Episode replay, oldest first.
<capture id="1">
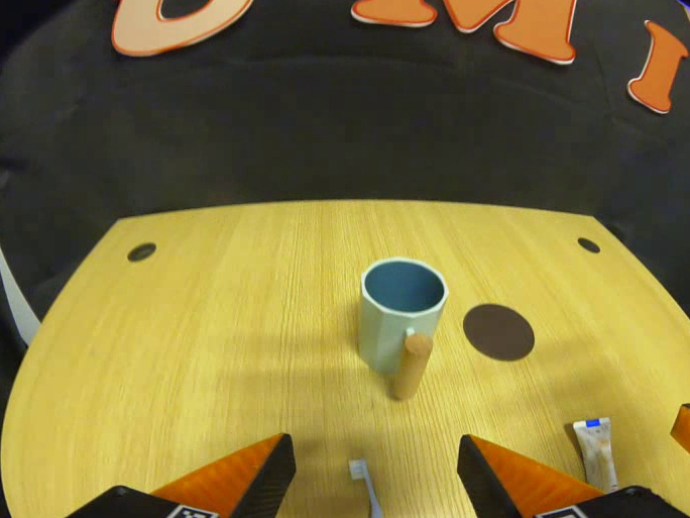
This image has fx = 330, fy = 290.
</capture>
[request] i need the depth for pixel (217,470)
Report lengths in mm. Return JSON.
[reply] {"result_mm": 92}
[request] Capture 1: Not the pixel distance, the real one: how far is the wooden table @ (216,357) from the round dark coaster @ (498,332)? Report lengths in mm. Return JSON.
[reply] {"result_mm": 303}
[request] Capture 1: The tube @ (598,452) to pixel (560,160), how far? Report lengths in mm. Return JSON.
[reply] {"result_mm": 562}
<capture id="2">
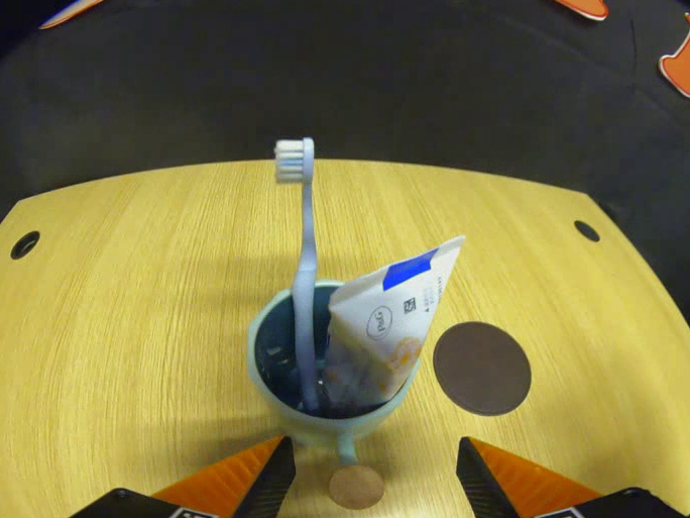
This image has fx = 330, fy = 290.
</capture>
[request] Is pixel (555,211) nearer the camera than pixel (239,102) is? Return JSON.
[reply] {"result": false}
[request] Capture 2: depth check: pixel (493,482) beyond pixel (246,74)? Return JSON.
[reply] {"result": false}
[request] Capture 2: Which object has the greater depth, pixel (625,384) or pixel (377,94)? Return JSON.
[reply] {"result": "pixel (377,94)"}
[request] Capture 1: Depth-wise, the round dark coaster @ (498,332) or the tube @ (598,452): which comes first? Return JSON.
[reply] {"result": "tube"}
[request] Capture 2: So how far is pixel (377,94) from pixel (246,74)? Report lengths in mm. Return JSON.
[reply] {"result_mm": 176}
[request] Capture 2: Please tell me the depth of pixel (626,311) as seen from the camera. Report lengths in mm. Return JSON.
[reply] {"result_mm": 327}
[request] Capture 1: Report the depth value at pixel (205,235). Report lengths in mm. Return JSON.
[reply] {"result_mm": 497}
